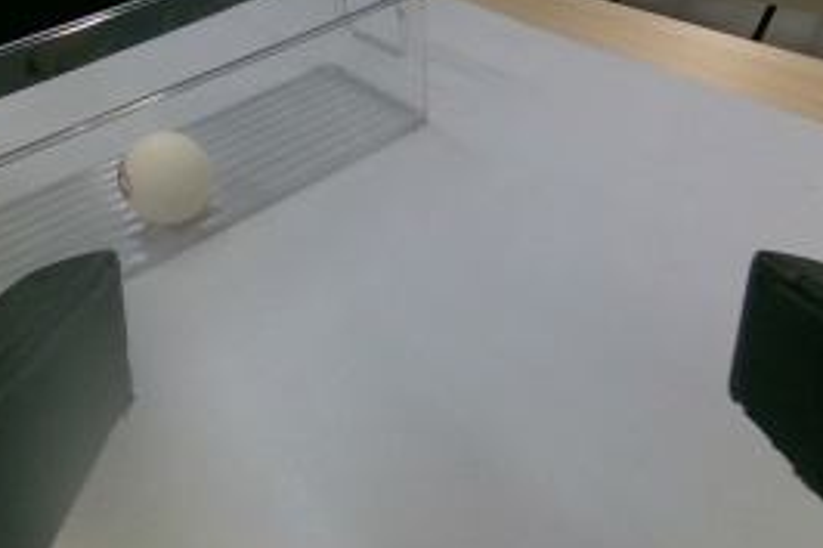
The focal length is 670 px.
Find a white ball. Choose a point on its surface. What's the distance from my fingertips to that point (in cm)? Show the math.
Where the fingertips would meet: pixel (419, 286), depth ≈ 11.2 cm
White ball: pixel (165, 178), depth ≈ 26.6 cm
Ahead = object depth − fingertip depth = 26.6 − 11.2 = 15.4 cm
Right of the fingertips ≈ -8.8 cm
Down from the fingertips ≈ -3.1 cm
Total distance = √(ahead² + right² + down²) = √(15.4² + (-8.8)² + (-3.1)²) = 18.0 cm
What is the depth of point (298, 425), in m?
0.219
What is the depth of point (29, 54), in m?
0.302
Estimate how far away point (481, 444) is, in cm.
20.7
